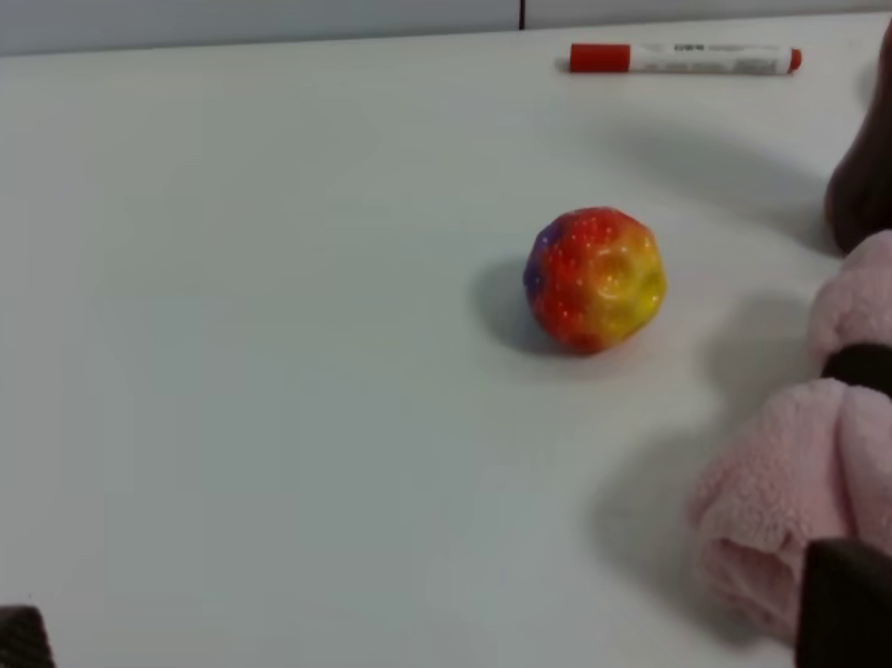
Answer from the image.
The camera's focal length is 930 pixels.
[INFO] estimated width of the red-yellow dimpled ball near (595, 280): 64 mm.
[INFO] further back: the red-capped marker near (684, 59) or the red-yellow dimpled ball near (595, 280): The red-capped marker.
